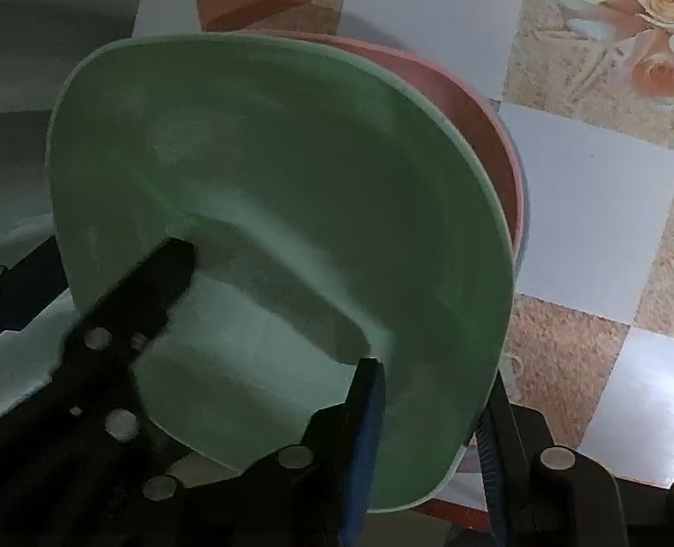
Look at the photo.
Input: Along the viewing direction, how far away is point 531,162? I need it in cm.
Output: 20.3
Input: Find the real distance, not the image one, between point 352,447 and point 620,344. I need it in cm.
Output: 19.0
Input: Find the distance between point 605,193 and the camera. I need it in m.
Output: 0.189
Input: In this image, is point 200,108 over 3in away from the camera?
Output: Yes
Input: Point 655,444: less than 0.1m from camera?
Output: No
